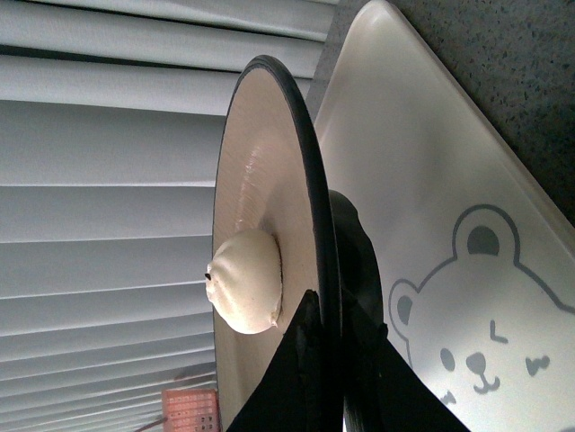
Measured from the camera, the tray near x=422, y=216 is 180 mm away.
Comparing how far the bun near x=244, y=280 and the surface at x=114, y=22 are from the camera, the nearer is the bun near x=244, y=280.
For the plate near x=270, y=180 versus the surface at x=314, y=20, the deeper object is the surface at x=314, y=20.
